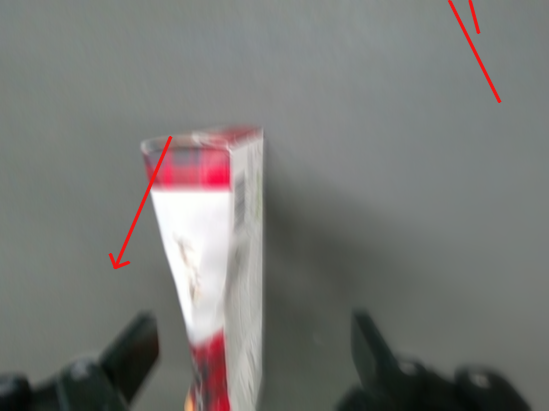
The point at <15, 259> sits 30 cm from the camera.
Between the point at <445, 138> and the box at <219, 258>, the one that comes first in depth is the box at <219, 258>.
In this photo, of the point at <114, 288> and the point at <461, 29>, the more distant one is the point at <114, 288>.
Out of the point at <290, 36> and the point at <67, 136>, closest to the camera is the point at <290, 36>.
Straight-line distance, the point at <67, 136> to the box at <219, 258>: 19 cm.
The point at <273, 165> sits 24 cm from the camera.
